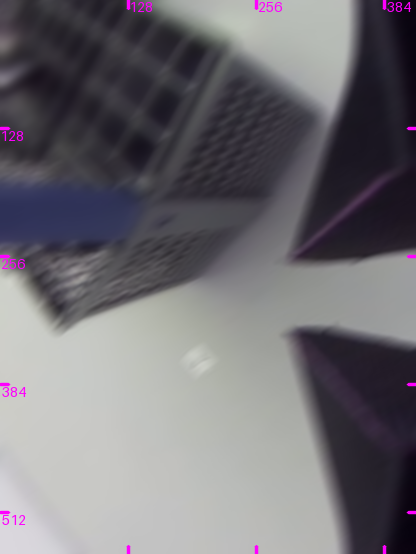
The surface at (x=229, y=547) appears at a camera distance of 31 centimetres.
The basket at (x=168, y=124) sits 14 centimetres from the camera.
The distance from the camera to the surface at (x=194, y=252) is 24 centimetres.
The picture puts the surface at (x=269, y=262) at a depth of 26 centimetres.
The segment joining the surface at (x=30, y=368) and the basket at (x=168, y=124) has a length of 36 centimetres.
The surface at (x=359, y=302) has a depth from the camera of 23 centimetres.
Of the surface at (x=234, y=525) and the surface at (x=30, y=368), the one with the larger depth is the surface at (x=30, y=368).
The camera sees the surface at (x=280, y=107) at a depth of 19 centimetres.
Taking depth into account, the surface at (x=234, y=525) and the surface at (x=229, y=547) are 3 centimetres apart.
